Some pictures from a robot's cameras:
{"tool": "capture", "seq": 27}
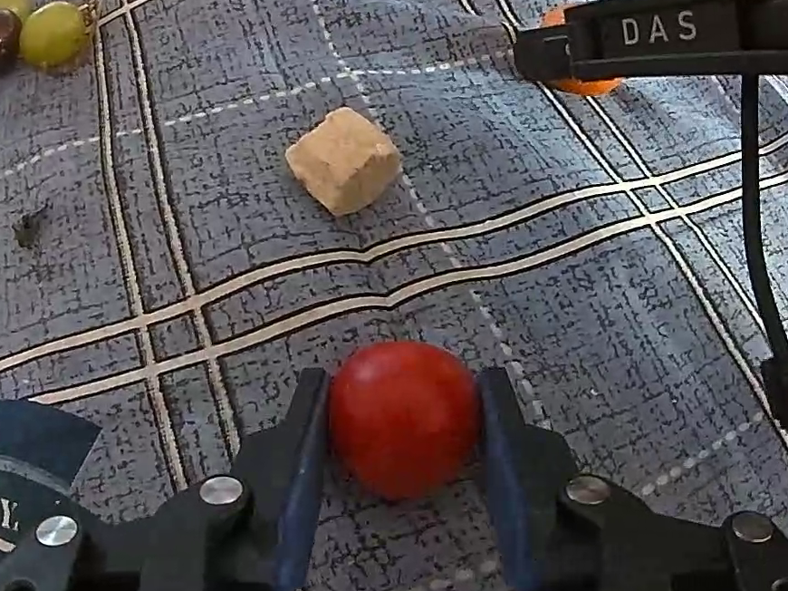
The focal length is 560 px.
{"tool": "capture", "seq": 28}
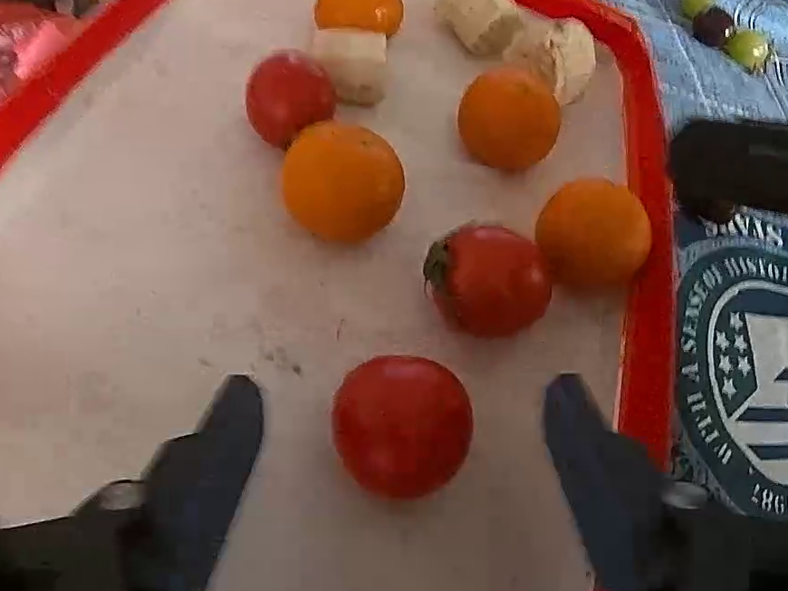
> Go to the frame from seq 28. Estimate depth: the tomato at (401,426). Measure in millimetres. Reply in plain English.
112 millimetres from the camera.
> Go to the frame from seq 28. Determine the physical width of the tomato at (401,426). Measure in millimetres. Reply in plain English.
Probably around 31 millimetres.
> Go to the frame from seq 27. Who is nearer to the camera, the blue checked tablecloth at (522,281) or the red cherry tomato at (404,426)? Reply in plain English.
The red cherry tomato is the nearer one.
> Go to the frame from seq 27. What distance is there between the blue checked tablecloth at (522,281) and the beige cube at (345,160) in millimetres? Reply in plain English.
About 58 millimetres apart.
